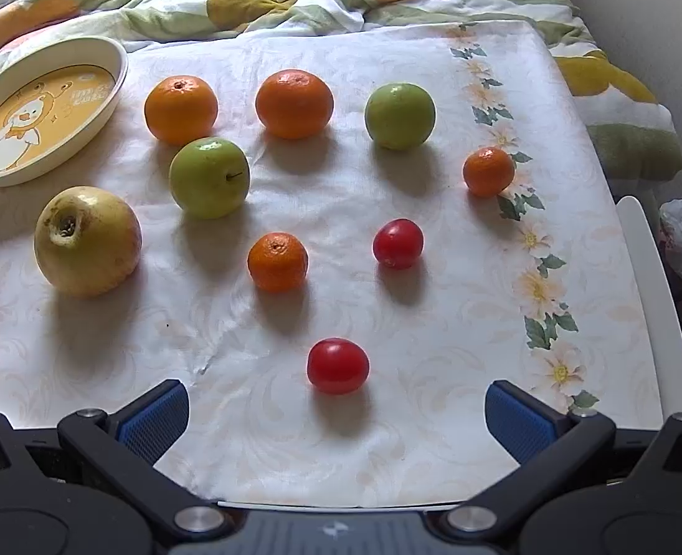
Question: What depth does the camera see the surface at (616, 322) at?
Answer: 26.4 cm

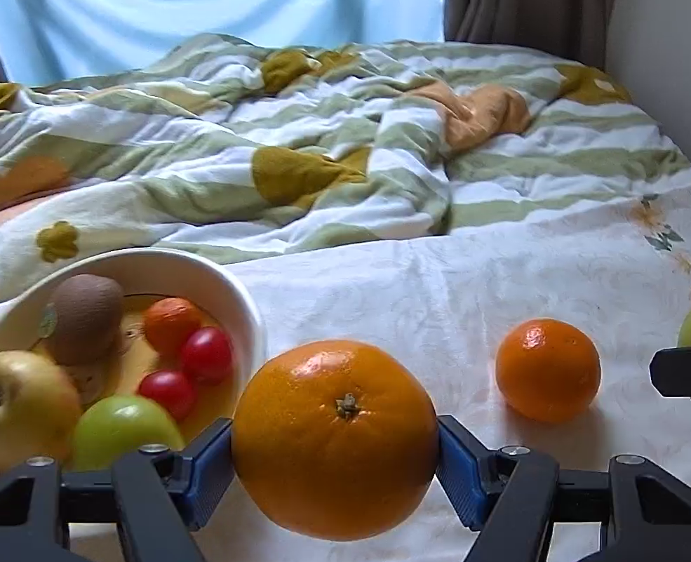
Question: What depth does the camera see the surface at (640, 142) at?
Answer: 79.4 cm

